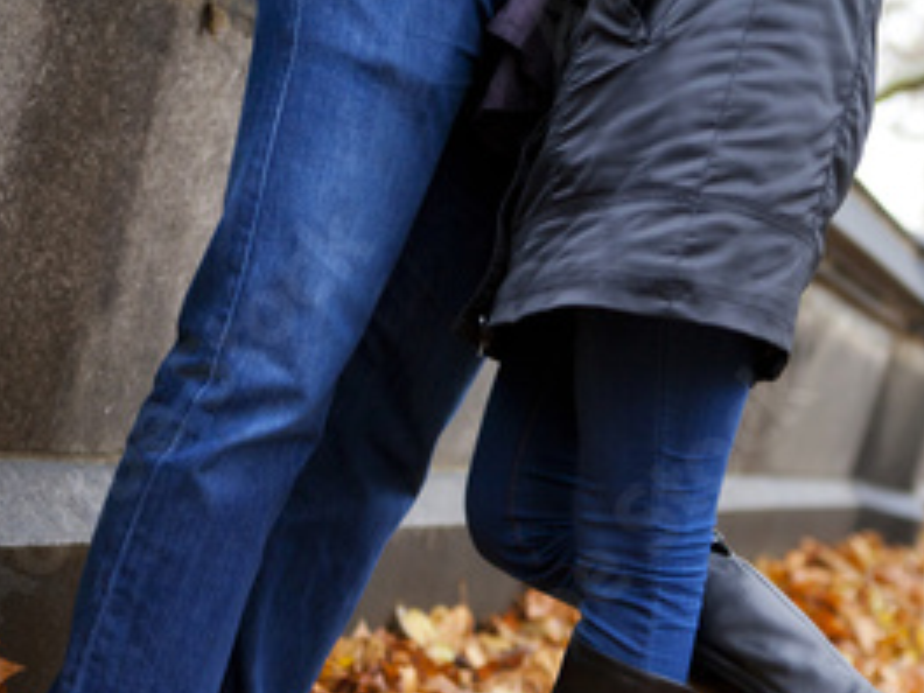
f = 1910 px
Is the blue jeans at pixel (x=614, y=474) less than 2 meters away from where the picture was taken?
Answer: yep
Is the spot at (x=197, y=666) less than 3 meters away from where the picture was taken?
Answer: yep
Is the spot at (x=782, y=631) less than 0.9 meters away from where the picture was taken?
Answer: nope
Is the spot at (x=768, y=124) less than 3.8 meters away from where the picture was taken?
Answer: yep
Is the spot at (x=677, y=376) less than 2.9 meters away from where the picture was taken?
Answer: yep
